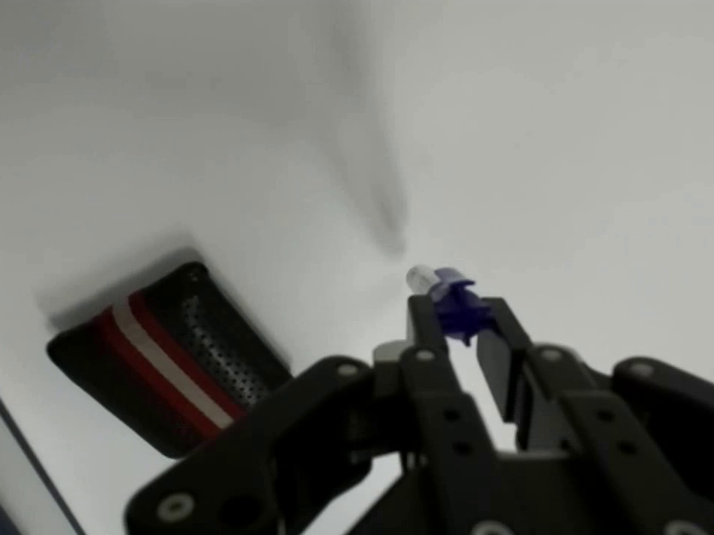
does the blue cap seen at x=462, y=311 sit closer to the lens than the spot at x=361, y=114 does Yes.
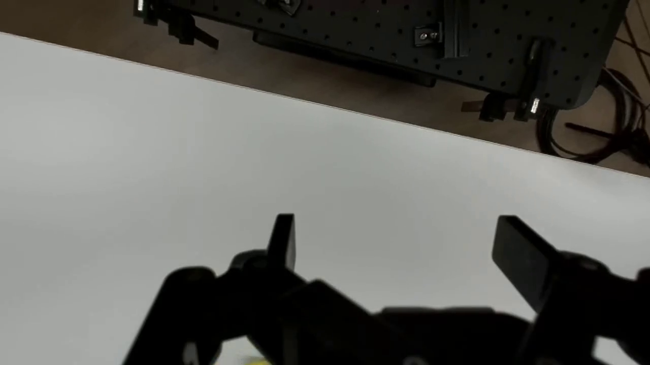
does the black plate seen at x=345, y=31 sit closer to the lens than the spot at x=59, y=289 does Yes.
